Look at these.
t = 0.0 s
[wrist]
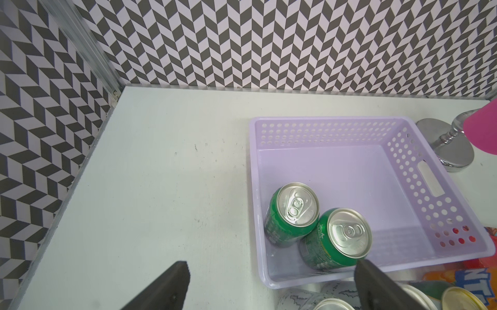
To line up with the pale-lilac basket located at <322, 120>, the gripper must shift right.
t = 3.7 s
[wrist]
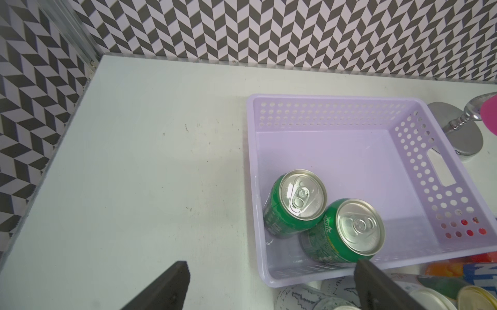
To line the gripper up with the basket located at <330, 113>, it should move 133 mm right and 20 mm up.
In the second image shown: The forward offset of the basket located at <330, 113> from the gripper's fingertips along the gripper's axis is 279 mm.
